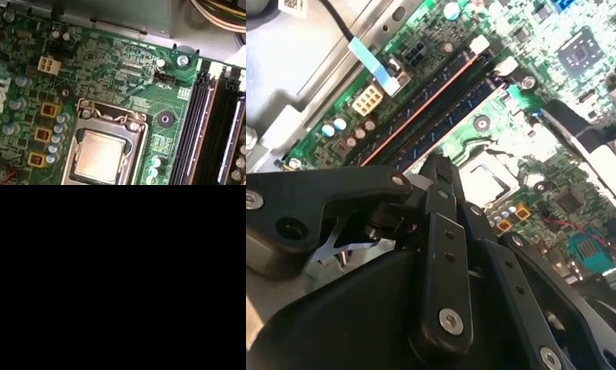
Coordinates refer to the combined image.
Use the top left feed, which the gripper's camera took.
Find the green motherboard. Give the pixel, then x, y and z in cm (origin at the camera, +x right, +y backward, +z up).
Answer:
(103, 69), at (-1.4, -23.7, 1.6)

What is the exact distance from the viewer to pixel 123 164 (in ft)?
0.73

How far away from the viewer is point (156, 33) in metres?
0.23

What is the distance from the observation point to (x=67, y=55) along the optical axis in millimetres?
240

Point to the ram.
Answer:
(199, 140)

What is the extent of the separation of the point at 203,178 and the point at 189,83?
0.222 ft

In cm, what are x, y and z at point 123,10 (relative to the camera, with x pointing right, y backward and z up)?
(0.0, -20.8, 5.1)

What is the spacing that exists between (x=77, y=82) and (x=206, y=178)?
0.372 feet

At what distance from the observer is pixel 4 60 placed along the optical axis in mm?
246

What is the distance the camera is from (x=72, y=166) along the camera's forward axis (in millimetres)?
229

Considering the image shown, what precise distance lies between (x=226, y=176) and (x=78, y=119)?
0.11 metres

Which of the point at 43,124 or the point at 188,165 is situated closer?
the point at 188,165

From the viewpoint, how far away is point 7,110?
0.25m

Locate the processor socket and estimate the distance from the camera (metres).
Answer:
[97,154], 0.226 metres

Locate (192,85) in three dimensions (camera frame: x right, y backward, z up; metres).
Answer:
(0.049, -0.222, 0.005)

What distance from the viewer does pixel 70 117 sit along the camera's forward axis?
0.772 feet

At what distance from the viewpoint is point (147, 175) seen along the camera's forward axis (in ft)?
0.74

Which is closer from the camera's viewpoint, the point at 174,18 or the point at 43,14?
the point at 174,18

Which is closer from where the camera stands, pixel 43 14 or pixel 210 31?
pixel 210 31

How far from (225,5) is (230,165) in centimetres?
11.1
